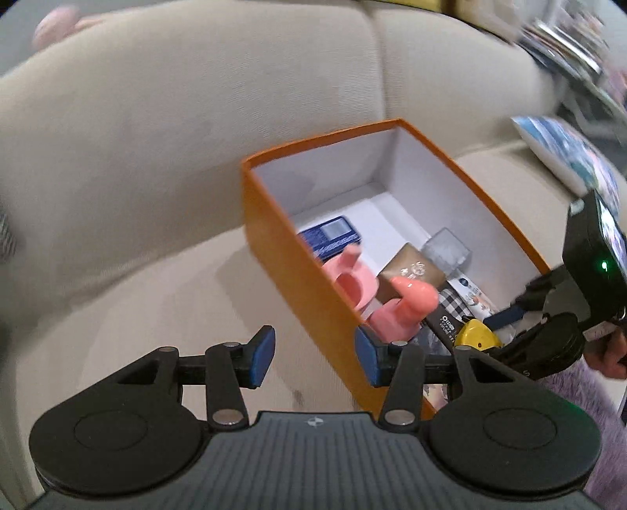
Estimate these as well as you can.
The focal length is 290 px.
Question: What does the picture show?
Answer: A gripper camera looks at a beige sofa where an open orange box holds pink, yellow and other small objects, with a hand holding another device at the right.

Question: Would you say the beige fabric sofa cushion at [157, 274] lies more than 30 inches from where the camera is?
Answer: no

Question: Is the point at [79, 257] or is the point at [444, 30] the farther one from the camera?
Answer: The point at [444, 30], by depth.

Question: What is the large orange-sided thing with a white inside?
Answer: It is an open box holding various small items.

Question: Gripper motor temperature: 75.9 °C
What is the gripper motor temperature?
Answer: The gripper motor temperature is 75.9 °C.

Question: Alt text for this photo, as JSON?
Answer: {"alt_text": "An open orange box of small items tilted on a beige sofa, with black gripper fingers in the foreground."}

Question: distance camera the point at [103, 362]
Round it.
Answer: About 9 inches.

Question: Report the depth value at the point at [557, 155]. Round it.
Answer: Roughly 17 inches.

